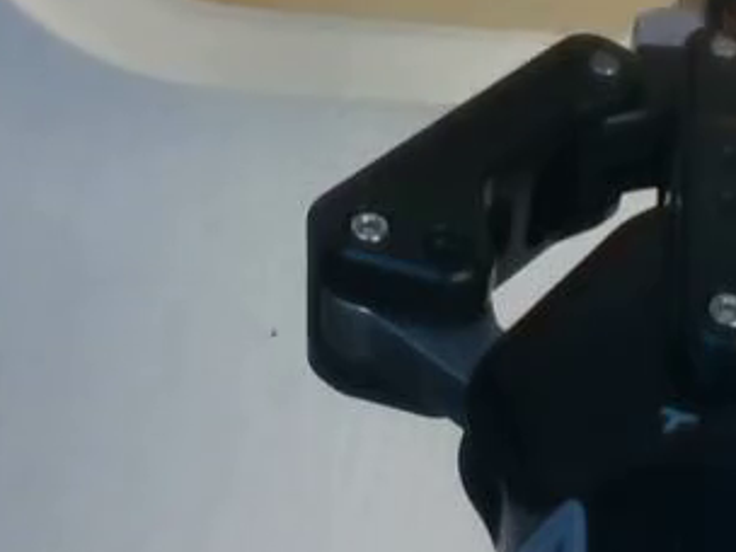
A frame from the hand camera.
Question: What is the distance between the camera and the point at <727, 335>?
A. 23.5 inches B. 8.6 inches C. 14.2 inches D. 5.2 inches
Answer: D.

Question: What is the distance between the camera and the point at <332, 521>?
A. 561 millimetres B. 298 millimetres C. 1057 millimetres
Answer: A.

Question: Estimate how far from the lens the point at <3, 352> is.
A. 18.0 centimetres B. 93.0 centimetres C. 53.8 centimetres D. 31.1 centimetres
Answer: C.

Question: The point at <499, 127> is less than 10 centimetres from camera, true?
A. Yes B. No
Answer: B.

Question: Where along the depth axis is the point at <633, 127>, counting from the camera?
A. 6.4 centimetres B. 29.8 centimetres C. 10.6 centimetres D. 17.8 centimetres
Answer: D.

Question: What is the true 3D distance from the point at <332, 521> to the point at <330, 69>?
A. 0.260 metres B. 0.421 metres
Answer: A.

